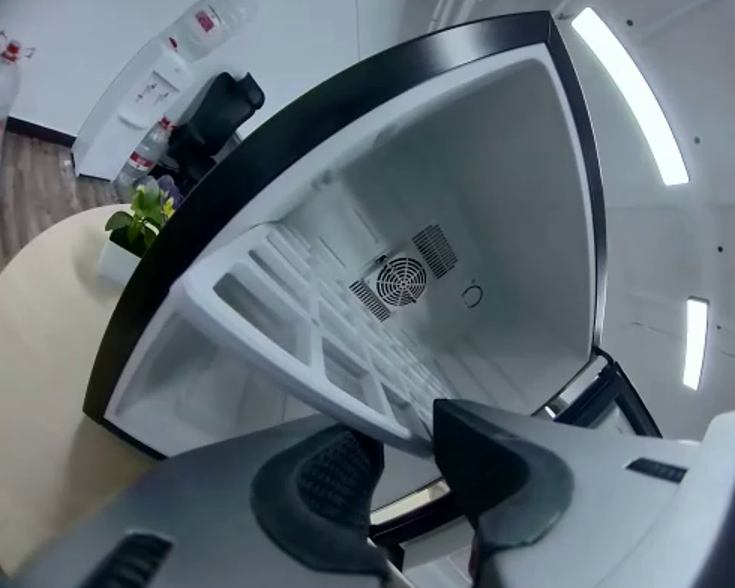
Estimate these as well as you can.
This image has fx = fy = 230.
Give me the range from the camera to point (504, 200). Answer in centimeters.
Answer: It's 20.7 cm away.
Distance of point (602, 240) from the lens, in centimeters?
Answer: Roughly 13.1 cm.
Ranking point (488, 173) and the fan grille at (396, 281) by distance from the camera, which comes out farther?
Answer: Farther: the fan grille at (396, 281)
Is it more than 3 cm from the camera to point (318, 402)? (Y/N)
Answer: Y.
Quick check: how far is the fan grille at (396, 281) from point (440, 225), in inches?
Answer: Looks like 4.2 in.
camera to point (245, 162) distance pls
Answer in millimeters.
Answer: That's 79 mm.
